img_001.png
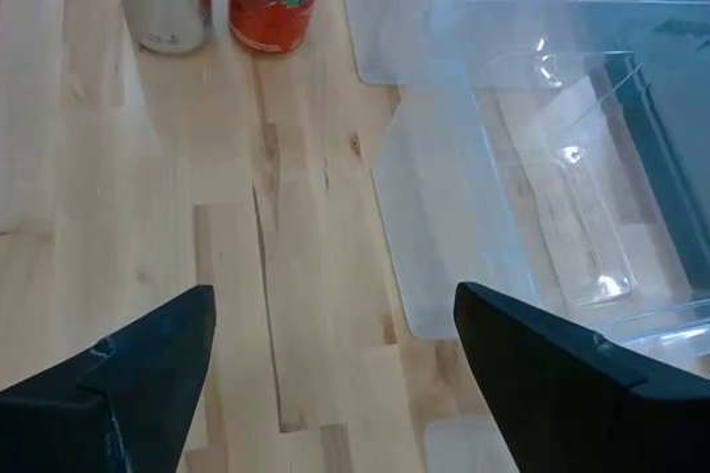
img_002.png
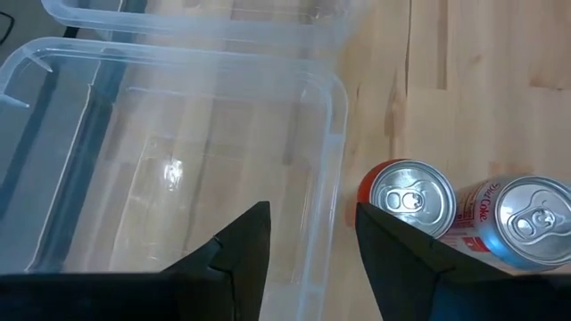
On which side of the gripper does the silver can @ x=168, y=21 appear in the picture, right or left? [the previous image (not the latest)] Left.
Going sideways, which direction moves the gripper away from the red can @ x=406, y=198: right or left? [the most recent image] Left.
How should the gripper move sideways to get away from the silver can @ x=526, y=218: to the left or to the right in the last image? Left.
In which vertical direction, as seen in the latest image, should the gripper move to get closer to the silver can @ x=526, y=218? Down.
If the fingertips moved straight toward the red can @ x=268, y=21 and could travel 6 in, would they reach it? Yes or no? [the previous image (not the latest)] No.
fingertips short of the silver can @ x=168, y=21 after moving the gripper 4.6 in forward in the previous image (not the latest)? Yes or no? Yes.
